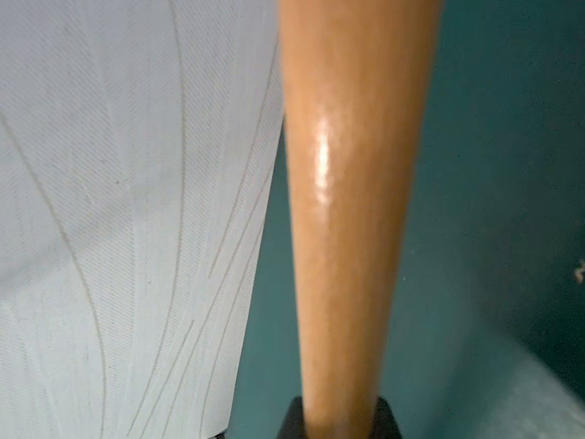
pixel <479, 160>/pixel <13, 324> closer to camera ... pixel <479, 160>
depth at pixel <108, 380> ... 11.8 inches
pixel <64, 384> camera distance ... 11.2 inches
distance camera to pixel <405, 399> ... 5.4 inches
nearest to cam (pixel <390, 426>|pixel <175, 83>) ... pixel <390, 426>
